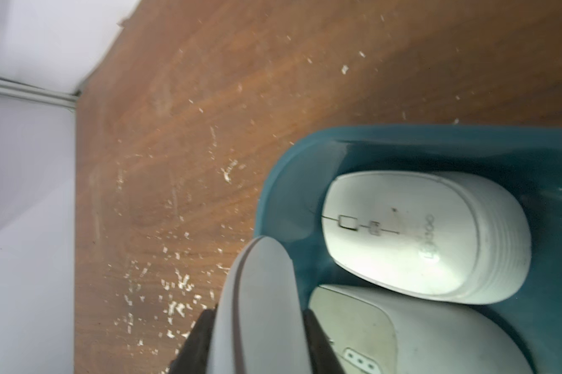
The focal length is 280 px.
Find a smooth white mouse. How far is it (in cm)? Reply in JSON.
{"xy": [431, 234], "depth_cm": 12.8}
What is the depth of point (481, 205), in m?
0.12
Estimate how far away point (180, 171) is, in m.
0.35
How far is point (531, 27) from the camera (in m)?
0.13
